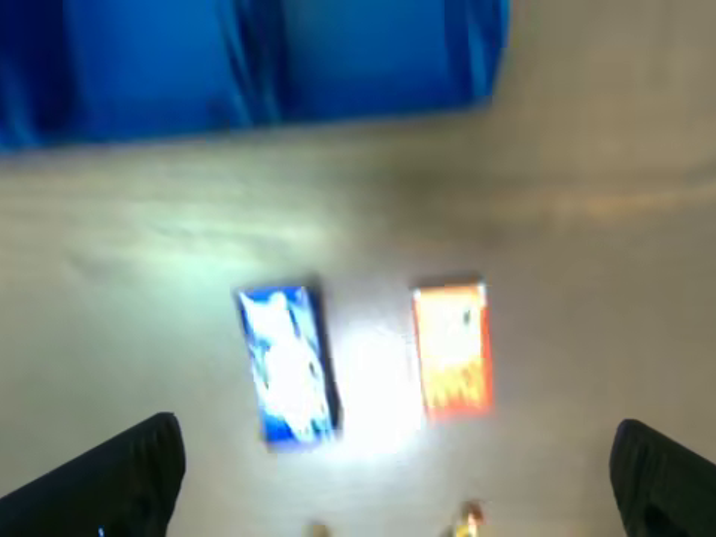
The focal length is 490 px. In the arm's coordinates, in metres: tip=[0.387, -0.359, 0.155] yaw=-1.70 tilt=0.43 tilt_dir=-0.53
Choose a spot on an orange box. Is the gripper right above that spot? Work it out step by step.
Orange box: at (451, 315)
Going straight down, the gripper lands at: (353, 317)
Error right in the image ≈ 0.048 m
Error up in the image ≈ 0.003 m
Image right, in the arm's axes = (cos(yaw), sin(yaw)) = (cos(-1.70), sin(-1.70)) = (-0.129, -0.992)
Image up, in the arm's axes = (-sin(yaw), cos(yaw)) = (0.992, -0.129)
Move = error right × image right + error up × image up = 0.048 × (-0.129, -0.992) + 0.003 × (0.992, -0.129) = (-0.003, -0.048) m
Target = tip + move = (0.387, -0.359) + (-0.003, -0.048) = (0.384, -0.407) m
Length of the move = √((-0.003)² + (-0.048)²) = 0.048 m
Lined up (within 0.02 m)? 0.048 ≥ 0.02, so no
